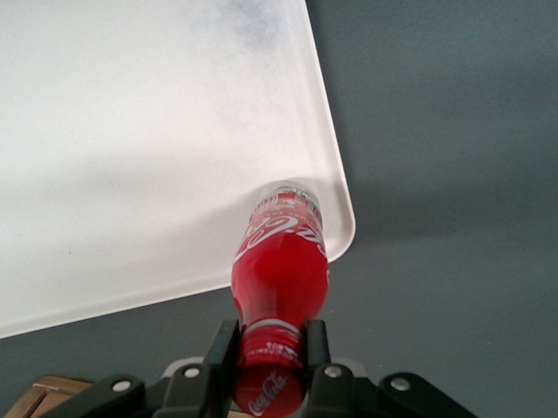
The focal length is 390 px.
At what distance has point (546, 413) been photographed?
397 millimetres

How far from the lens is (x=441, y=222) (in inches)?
12.59

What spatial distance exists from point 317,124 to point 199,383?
221mm

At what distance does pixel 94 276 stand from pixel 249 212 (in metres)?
0.150

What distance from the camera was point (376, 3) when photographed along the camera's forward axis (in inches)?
10.28

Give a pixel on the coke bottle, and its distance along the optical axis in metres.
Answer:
(280, 269), 0.184 metres

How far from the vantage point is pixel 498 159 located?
0.299m

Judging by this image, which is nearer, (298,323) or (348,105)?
(298,323)

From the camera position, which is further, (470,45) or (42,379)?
(42,379)

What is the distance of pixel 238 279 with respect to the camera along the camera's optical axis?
0.192 metres

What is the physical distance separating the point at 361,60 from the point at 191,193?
0.164 metres

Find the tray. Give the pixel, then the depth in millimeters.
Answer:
(117, 139), 297 millimeters

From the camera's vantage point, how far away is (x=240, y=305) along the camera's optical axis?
0.592 feet

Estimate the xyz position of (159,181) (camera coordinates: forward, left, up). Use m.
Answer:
(0.309, 0.095, 0.021)

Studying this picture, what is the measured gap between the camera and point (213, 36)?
270 millimetres

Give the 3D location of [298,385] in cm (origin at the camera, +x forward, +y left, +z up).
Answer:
(13.0, -0.7, -6.0)

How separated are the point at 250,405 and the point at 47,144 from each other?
264mm

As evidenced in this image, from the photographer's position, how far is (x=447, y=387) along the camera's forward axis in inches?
15.16

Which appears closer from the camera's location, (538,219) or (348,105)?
(348,105)
